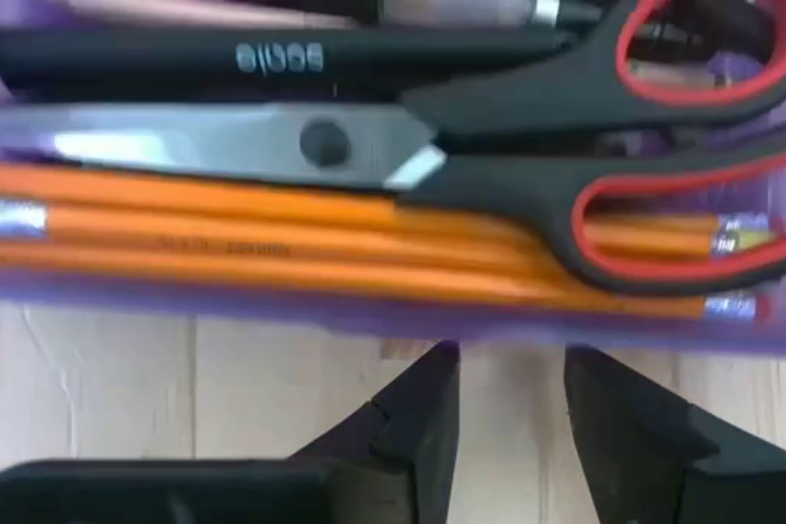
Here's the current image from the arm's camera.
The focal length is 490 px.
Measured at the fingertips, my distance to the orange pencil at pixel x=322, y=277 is 0.045 meters.
